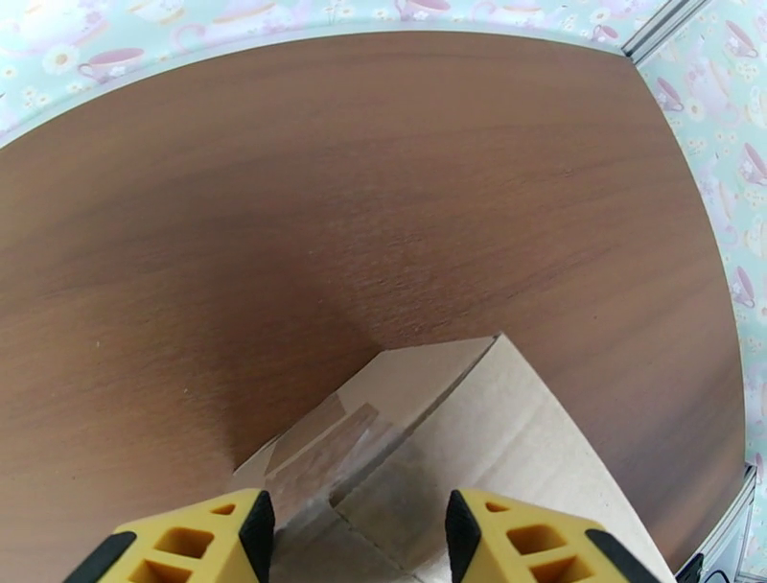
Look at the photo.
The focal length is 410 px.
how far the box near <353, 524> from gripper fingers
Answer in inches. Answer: roughly 0.3 in
